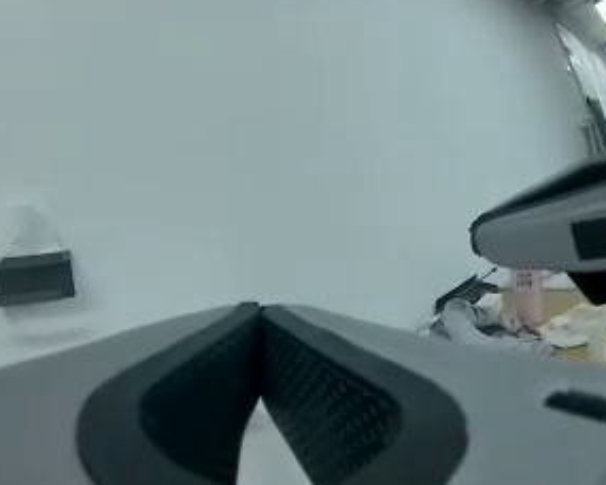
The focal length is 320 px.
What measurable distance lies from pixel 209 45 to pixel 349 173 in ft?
1.84

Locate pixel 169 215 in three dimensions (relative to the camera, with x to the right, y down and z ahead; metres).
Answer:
(-0.304, -0.052, 0.696)

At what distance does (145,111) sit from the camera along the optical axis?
66.1 centimetres

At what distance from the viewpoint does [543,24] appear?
2395mm

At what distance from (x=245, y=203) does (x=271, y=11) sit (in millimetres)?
639

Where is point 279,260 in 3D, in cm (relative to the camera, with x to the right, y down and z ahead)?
(-5.9, 4.7, 83.7)

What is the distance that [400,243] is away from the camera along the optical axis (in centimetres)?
105.6

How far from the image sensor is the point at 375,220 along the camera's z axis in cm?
100.2

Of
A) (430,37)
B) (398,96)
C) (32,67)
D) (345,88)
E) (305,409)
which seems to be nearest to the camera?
(305,409)

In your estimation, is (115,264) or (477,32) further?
(477,32)

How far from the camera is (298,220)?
0.87 meters

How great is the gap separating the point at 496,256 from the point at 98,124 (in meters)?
0.77

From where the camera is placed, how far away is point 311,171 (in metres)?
0.89

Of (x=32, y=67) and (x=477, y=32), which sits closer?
(x=32, y=67)

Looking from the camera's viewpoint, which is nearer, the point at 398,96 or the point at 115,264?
the point at 115,264

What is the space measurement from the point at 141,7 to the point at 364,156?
808 millimetres

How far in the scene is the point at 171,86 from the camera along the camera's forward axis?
690 mm

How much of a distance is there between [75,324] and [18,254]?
197mm

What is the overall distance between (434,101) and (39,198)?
1.40 metres

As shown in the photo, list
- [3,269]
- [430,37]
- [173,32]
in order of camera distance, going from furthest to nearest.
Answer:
[430,37] → [173,32] → [3,269]

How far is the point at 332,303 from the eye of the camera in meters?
0.92

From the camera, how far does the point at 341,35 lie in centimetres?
98.6

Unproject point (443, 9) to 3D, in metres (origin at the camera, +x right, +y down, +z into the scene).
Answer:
(0.811, -1.194, 1.384)
